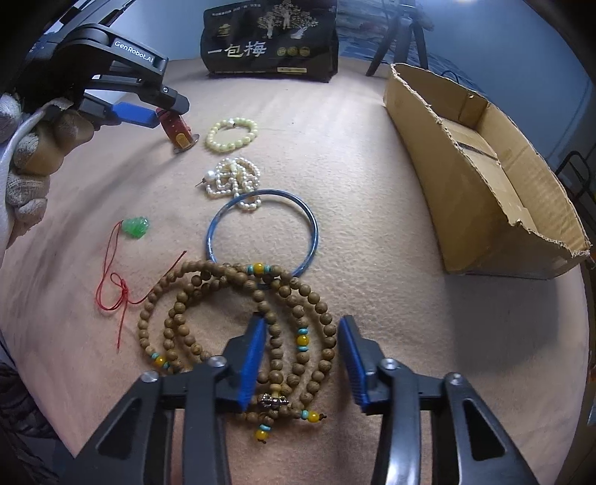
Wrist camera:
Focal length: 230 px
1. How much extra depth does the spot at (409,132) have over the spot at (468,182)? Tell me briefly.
71 mm.
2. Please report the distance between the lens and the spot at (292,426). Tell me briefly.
Estimated at 96 mm.
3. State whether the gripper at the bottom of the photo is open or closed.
It is open.
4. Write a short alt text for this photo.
A gripper reaches toward a coiled string of wooden beads on a table with other jewelry and an open cardboard box.
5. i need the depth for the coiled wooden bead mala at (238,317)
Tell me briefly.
Around 121 mm.
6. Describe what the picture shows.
A gripper with blue-tipped jaws is over a pale table holding a wooden bead string, a blue bangle, white and pale green beaded jewelry, a green pendant on a red cord, a black package and a cardboard box, while a gloved hand at the left works a second gripper holding a small red object.
